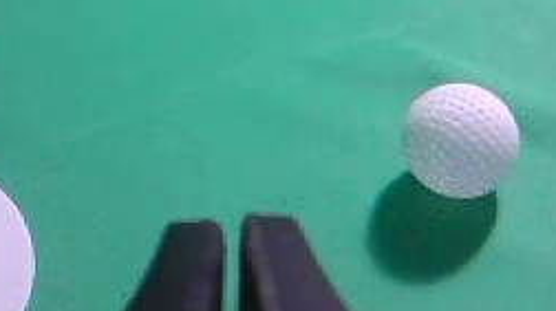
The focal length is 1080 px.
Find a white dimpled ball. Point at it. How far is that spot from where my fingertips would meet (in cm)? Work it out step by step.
Where the fingertips would meet: pixel (236, 302), depth ≈ 12.0 cm
White dimpled ball: pixel (460, 135), depth ≈ 36.4 cm
Forward = object depth − fingertip depth = 36.4 − 12.0 = 24.4 cm
Right of the fingertips ≈ 7.9 cm
Down from the fingertips ≈ 0.8 cm
Straight-line distance = √(forward² + right² + down²) = √(24.4² + 7.9² + 0.8²) = 25.7 cm
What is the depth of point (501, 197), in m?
0.389
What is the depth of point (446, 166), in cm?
36.4
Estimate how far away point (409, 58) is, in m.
0.452
